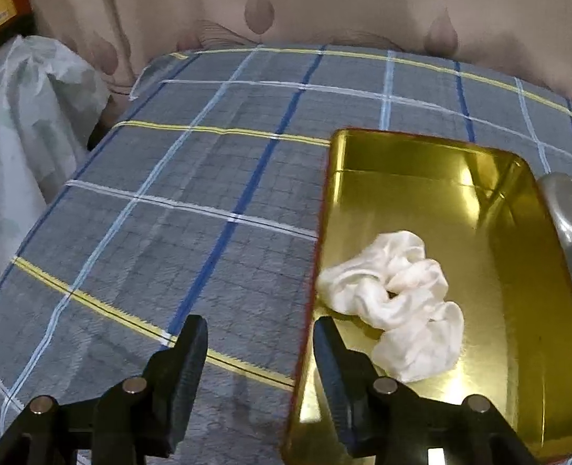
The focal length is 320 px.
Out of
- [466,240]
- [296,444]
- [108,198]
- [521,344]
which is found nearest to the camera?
[296,444]

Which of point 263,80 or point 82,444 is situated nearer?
point 82,444

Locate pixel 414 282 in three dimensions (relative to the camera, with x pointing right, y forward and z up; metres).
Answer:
(0.079, 0.185, -0.030)

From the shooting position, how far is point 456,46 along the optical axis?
0.372 m

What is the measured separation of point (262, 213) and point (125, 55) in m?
0.421

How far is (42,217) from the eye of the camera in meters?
0.274

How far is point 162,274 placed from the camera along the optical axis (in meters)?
0.229

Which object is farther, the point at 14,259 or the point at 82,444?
the point at 14,259

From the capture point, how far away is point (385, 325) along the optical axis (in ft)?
0.551

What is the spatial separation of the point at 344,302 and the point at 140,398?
13.8 cm

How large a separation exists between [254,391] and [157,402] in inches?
4.74

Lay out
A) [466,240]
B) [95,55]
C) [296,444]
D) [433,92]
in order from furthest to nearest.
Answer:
1. [95,55]
2. [433,92]
3. [466,240]
4. [296,444]

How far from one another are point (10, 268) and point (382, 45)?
56.5 centimetres

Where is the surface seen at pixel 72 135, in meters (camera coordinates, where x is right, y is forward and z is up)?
(-0.532, 0.656, 0.250)

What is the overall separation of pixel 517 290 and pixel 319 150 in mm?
216

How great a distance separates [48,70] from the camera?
525 mm

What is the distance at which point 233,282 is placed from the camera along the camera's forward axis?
22.3 centimetres

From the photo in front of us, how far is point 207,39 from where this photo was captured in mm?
496

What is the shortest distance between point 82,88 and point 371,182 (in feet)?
2.420

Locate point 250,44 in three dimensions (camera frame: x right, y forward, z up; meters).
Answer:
(-0.055, 0.479, 0.319)

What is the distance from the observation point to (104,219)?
0.266m

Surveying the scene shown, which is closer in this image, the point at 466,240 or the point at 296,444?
the point at 296,444

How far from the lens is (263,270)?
0.745ft
